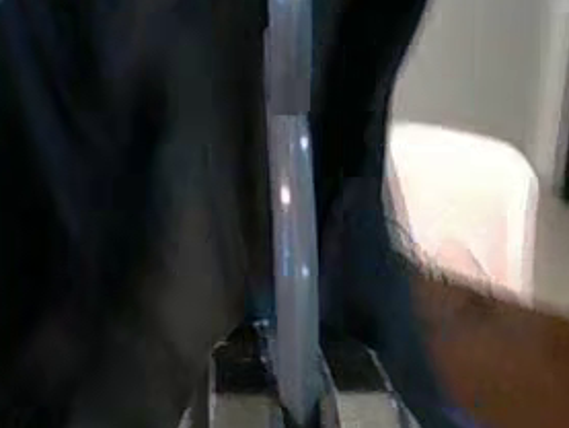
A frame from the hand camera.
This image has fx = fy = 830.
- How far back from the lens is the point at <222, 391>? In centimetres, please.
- 8.4 cm, roughly.
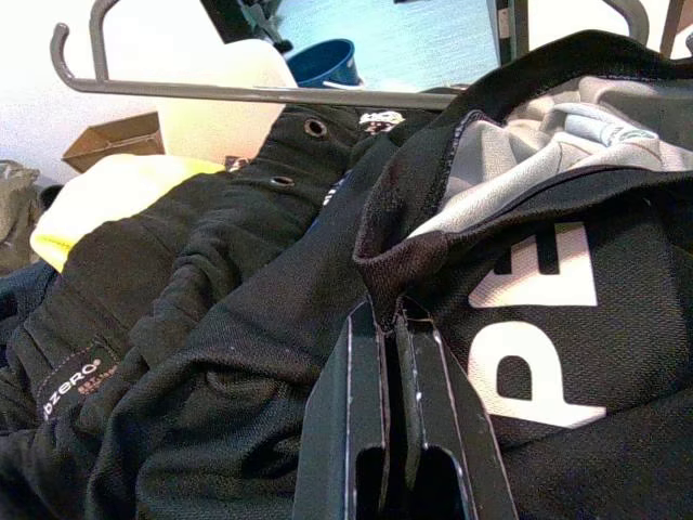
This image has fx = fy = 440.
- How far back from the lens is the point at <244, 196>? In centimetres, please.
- 22.6 cm, roughly.
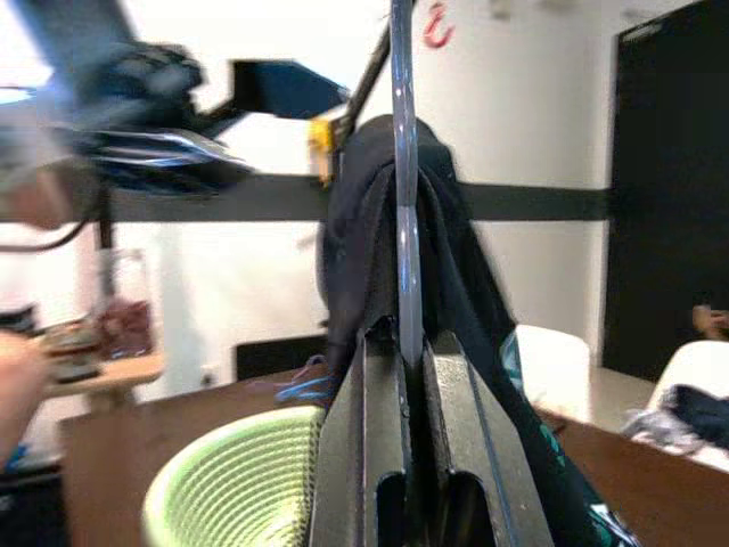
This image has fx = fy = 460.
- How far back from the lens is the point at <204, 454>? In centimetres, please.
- 52.0 cm, roughly.
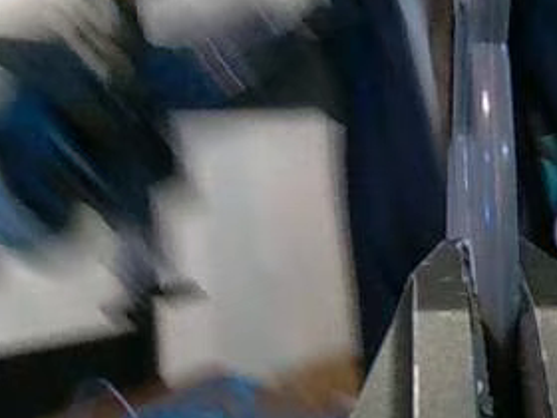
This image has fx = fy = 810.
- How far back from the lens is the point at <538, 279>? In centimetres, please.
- 8.4 cm, roughly.
